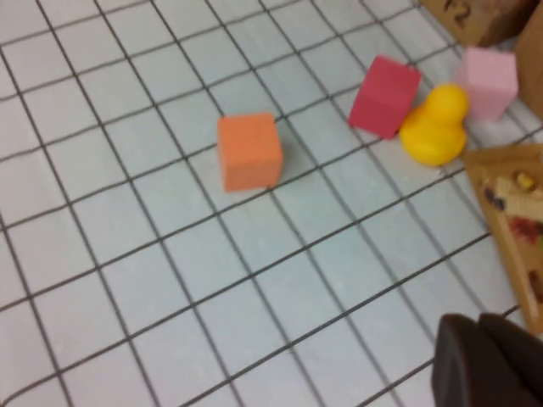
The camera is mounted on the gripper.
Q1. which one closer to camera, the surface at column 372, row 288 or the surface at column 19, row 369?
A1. the surface at column 19, row 369

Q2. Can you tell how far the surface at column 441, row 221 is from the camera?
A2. 0.350 meters

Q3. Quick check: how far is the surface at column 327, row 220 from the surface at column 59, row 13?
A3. 0.260 meters

